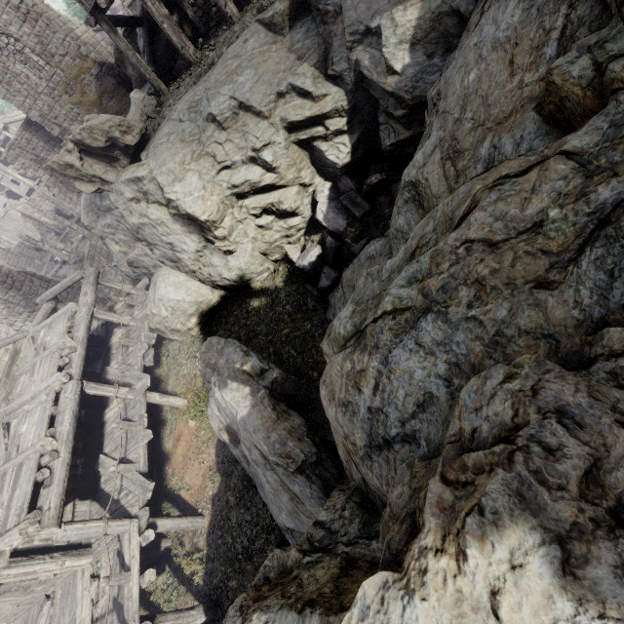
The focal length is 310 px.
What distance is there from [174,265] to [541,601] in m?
15.6

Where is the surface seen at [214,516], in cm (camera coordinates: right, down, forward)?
(-328, 691, 1055)

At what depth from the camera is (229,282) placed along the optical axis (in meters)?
13.1

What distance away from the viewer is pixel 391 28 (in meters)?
7.53

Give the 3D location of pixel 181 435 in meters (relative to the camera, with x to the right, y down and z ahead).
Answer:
(-5.47, 5.18, 13.11)

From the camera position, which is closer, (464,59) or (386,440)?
(386,440)

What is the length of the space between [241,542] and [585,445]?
36.6 ft

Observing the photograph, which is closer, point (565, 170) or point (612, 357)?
point (612, 357)

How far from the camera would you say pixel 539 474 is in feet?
3.96

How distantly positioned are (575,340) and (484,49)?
5.02 metres

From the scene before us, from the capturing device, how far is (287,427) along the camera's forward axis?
6887 millimetres

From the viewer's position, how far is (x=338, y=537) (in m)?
3.19

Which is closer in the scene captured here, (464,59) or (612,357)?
(612,357)

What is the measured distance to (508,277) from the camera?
2404mm

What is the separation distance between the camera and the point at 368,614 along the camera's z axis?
130 centimetres

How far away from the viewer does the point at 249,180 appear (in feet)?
35.3

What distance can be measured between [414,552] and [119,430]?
12189 mm

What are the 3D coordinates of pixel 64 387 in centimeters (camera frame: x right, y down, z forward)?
(-830, 254, 1048)

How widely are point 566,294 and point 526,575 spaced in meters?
1.79

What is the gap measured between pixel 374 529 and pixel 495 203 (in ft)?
10.6

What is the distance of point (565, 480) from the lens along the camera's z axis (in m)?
1.17

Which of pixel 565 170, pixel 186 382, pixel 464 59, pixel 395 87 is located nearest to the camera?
pixel 565 170

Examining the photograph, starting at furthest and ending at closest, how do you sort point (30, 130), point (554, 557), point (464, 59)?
point (30, 130)
point (464, 59)
point (554, 557)
